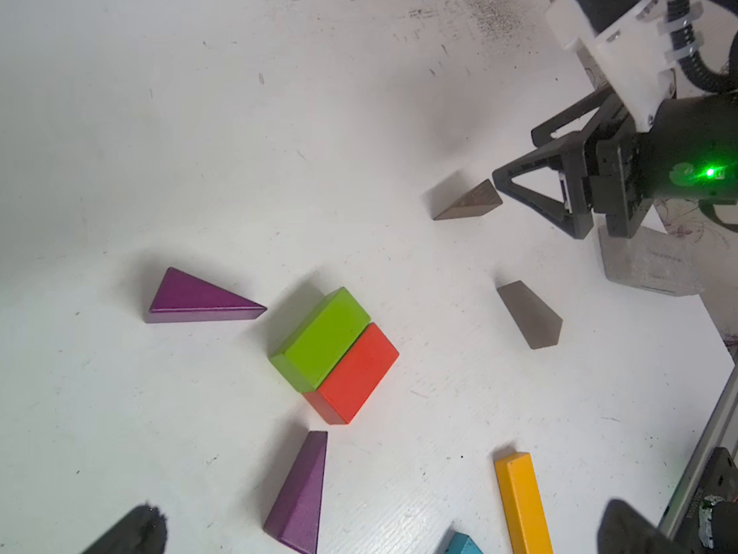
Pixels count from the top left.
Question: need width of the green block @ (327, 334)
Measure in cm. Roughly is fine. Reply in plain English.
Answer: The green block @ (327, 334) is approximately 3 centimetres in width.

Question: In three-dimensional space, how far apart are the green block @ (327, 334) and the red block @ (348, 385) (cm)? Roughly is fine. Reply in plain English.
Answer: The segment joining the green block @ (327, 334) and the red block @ (348, 385) has a length of 3 centimetres.

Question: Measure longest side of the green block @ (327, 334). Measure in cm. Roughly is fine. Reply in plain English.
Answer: Taking its longest dimension, the green block @ (327, 334) measures about 6 centimetres.

